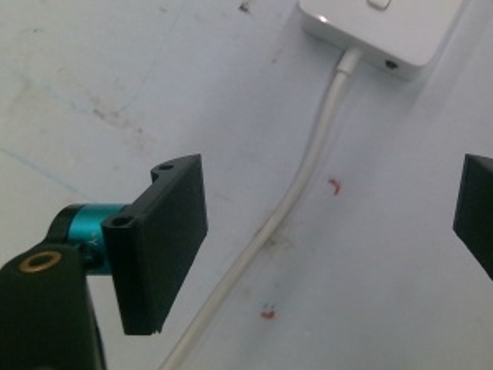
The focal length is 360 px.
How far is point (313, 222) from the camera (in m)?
0.238
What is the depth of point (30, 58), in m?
0.260
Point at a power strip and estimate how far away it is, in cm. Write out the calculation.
Position in the image: (382, 14)
Edges: (305, 27), (449, 27)
Span in the image = 449 - 305 = 144 px
True span ≈ 8.6 cm
Depth = focal length * true span / span in the image = 360 * 8.6 / 144 = 21.5 cm
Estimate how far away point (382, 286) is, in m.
0.233
